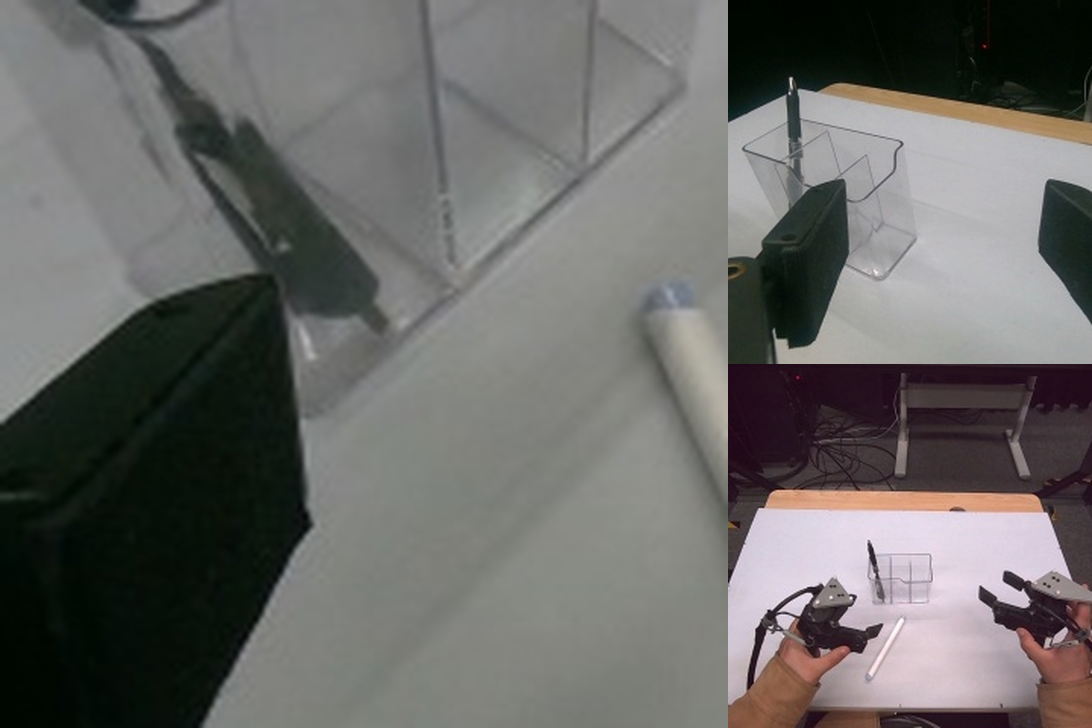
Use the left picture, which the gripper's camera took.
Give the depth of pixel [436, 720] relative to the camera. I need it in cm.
19.2

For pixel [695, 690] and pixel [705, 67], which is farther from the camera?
pixel [705, 67]

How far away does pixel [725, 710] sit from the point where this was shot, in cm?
18.3

